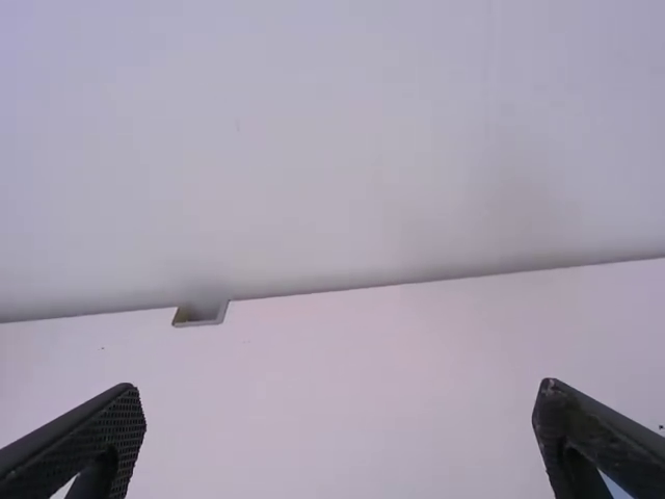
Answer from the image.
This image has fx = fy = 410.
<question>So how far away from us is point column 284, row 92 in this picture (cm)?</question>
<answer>32.9 cm</answer>
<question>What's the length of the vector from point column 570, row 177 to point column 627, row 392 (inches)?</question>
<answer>7.3 in</answer>
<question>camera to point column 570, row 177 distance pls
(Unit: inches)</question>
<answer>14.4 in</answer>
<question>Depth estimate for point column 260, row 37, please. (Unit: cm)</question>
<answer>30.4 cm</answer>
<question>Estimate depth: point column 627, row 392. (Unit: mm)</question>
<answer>318 mm</answer>
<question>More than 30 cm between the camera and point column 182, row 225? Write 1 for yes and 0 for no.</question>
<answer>1</answer>
